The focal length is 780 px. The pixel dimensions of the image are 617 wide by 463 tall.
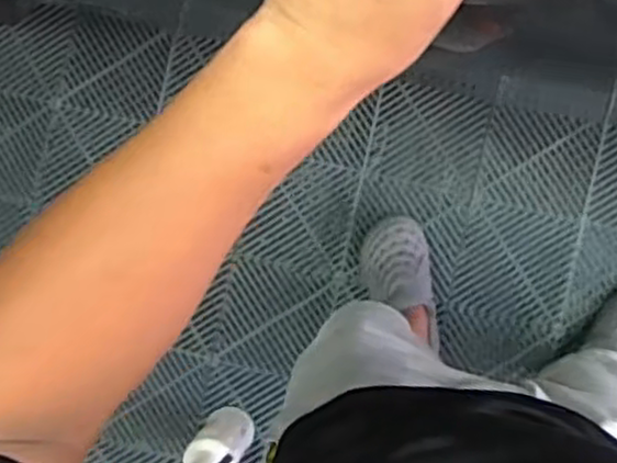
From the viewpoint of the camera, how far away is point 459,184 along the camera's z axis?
4.397 ft

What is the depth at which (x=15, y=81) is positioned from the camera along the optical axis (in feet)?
5.298

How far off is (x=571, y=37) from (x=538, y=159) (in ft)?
0.698

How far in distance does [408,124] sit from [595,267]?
15.74 inches

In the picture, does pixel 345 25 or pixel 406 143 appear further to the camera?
pixel 406 143

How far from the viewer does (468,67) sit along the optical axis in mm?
1302

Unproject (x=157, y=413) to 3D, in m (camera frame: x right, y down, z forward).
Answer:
(-0.268, 0.322, 1.447)

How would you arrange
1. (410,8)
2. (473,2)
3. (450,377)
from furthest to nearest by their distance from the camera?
(473,2) → (450,377) → (410,8)

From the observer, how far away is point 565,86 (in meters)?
1.282

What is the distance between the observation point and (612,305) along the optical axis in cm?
130.6

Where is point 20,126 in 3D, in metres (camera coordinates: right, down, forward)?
(-0.604, -0.224, 1.653)

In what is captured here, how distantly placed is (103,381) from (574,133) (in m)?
1.111

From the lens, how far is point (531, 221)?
133.5 cm

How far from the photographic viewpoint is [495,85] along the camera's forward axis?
1.303 metres

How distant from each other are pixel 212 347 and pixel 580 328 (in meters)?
0.645

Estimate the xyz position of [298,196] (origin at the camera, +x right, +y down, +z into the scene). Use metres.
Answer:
(-0.017, -0.064, 1.397)

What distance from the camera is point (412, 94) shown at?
1.325 meters

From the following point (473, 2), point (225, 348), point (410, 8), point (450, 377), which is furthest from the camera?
point (225, 348)

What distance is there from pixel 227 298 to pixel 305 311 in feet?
0.465

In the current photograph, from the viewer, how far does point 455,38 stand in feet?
4.228

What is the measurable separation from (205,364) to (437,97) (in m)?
0.632

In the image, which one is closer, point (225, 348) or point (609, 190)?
point (609, 190)
